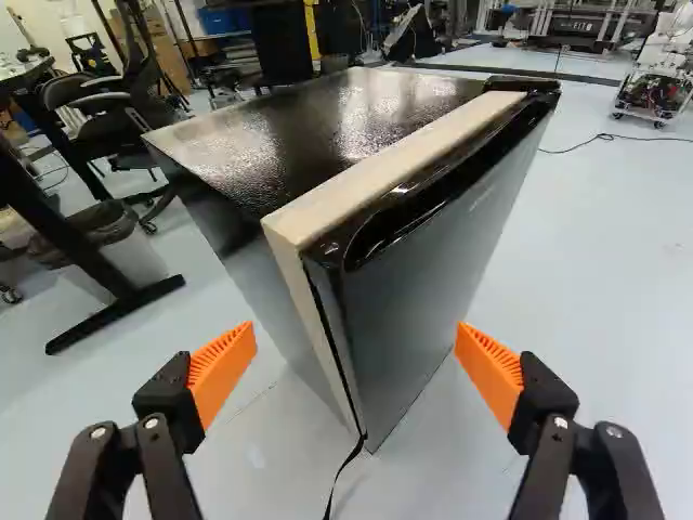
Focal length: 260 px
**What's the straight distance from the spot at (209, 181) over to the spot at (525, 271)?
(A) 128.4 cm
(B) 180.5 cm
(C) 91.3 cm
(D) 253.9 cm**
A

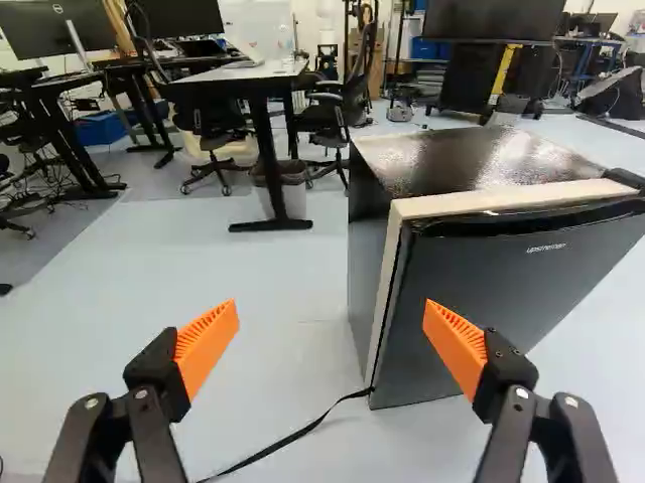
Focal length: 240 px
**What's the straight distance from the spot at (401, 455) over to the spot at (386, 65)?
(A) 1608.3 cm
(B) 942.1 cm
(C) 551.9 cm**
C

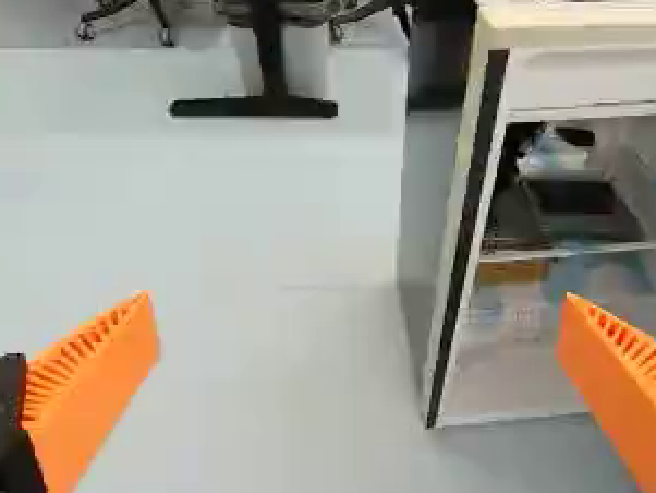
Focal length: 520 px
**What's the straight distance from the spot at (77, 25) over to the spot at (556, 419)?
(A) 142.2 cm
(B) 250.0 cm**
B

